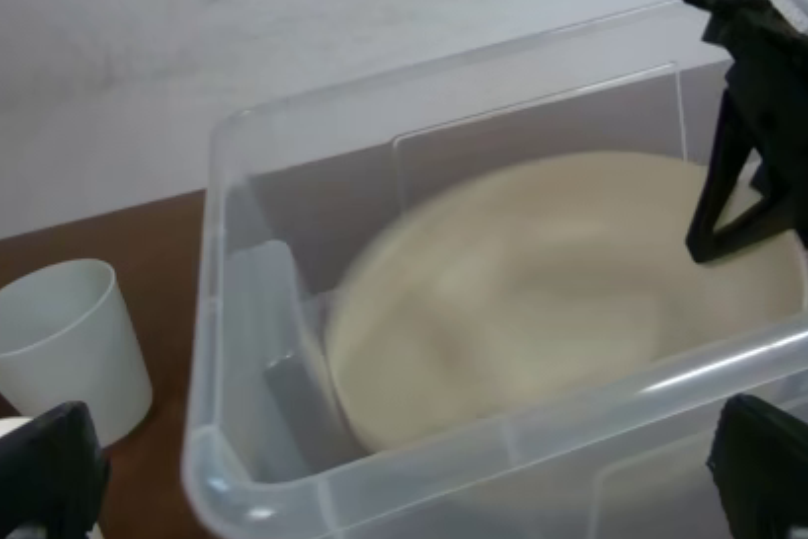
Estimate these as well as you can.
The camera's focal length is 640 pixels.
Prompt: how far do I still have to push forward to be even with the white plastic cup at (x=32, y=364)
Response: The approach depth from the fingertips to the white plastic cup at (x=32, y=364) is about 16.1 cm.

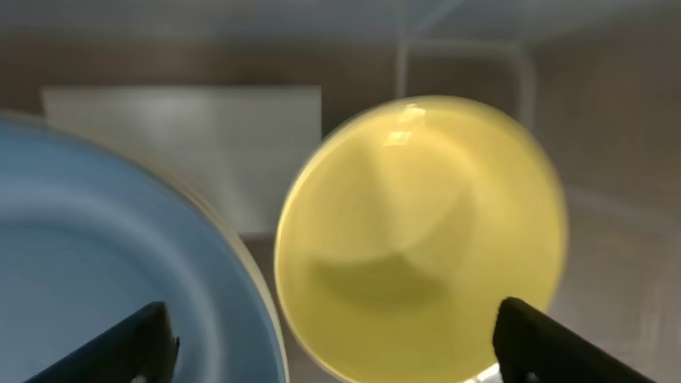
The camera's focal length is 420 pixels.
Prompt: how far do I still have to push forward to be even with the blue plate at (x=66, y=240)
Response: The approach depth from the fingertips to the blue plate at (x=66, y=240) is about 7.3 cm.

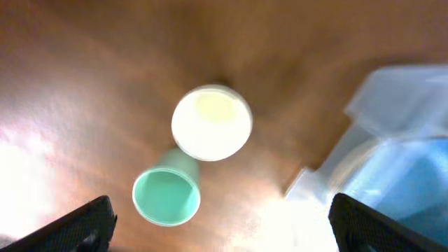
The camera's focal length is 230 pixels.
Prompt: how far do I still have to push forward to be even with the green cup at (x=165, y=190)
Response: The approach depth from the fingertips to the green cup at (x=165, y=190) is about 16.8 cm.

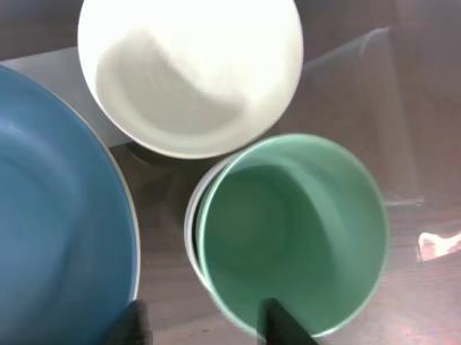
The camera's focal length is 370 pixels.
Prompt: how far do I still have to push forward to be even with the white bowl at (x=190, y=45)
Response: The approach depth from the fingertips to the white bowl at (x=190, y=45) is about 17.9 cm.

